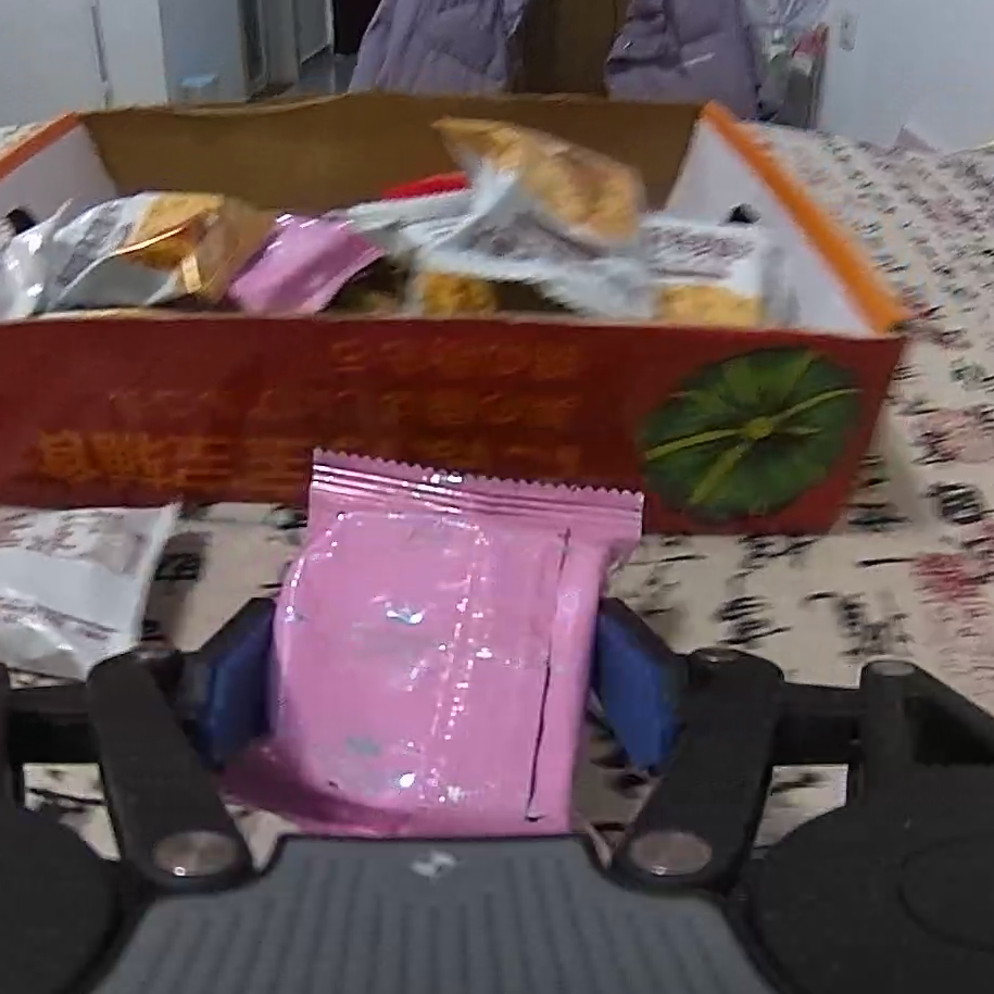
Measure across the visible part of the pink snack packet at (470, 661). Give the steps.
Real size ≈ 5.3 cm
Edges: (276, 616), (587, 689)
Size in pixels = √((587 - 276)² + (689 - 616)²) = 319 px
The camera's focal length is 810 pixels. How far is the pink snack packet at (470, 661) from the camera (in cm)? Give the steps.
Depth = focal length · real size / size in pixels = 810 · 5.3 / 319 = 13.5 cm
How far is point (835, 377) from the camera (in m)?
0.18
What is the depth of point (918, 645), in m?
0.18
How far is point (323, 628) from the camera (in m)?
0.13
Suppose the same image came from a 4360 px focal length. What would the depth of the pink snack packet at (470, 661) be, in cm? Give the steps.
Depth = focal length · real size / size in pixels = 4360 · 5.3 / 319 = 72.4 cm
